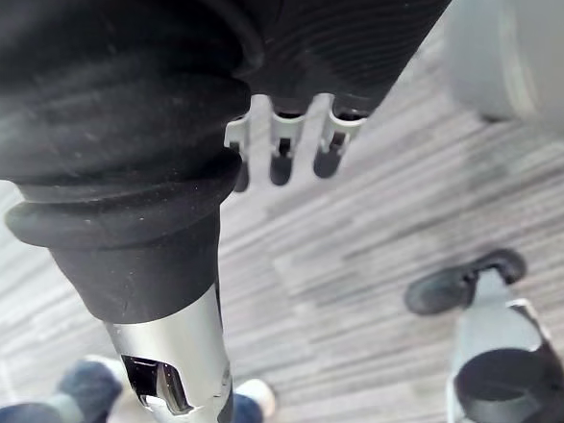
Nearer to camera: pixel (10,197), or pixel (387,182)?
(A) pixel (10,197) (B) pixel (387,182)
(B)
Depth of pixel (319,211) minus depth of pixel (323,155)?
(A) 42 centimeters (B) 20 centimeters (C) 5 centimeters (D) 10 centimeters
(A)
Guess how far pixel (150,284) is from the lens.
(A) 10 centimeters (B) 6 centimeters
(B)
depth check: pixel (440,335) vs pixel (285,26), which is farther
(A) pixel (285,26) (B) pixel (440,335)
(B)
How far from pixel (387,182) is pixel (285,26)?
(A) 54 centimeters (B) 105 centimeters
(A)
